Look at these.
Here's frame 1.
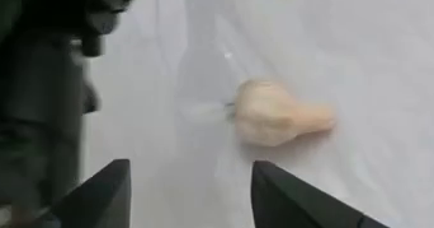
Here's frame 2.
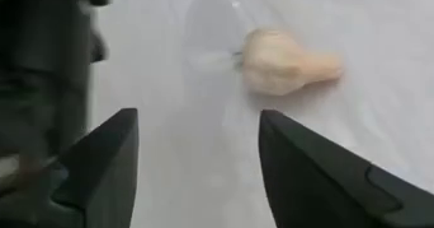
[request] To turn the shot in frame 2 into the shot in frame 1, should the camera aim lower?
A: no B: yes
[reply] A: no
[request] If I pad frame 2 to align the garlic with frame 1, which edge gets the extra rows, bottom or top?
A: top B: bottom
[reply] A: top
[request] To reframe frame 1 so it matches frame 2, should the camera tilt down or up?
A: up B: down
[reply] B: down
